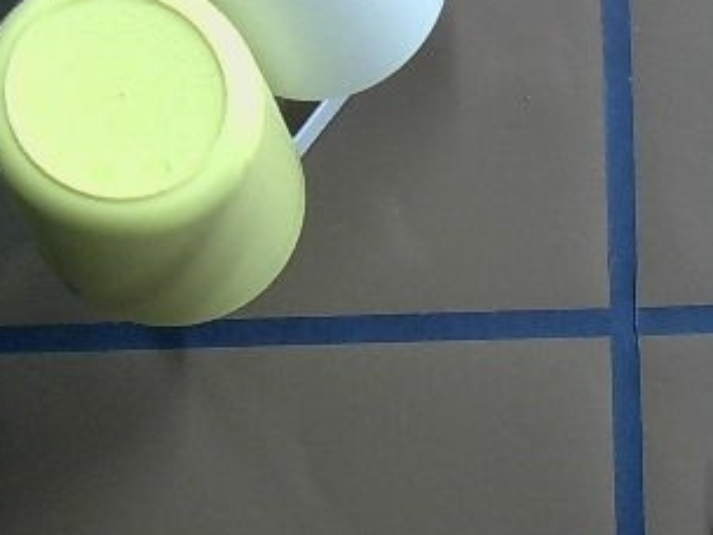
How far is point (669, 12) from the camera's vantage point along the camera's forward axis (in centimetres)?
37.4

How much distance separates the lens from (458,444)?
0.369 meters

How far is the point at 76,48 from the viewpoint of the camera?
0.236 metres

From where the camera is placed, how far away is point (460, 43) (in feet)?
1.264

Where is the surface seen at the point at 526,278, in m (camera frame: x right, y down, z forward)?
(0.058, 0.003, 0.371)

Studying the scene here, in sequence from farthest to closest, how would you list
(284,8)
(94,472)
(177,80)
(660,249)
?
(94,472) → (660,249) → (284,8) → (177,80)

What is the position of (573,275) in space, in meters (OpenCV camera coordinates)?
(0.074, 0.002, 0.369)

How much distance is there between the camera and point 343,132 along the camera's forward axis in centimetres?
38.9

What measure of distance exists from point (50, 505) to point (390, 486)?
119mm

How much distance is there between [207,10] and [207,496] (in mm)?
195

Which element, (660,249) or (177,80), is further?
(660,249)

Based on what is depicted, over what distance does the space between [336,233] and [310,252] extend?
0.43 inches

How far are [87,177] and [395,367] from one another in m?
0.166

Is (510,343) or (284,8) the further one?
(510,343)

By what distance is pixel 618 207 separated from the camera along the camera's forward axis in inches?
14.53

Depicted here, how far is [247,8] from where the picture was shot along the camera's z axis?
264mm

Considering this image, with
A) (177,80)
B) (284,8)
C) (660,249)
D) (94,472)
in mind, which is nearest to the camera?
(177,80)

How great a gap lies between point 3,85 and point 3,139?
0.011 meters

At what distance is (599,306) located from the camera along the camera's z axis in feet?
1.201

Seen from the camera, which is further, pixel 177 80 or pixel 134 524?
pixel 134 524

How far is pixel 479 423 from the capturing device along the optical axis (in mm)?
368

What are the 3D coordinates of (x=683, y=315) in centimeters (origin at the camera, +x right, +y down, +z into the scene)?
(11.1, 1.6, 36.1)

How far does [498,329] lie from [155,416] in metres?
0.122
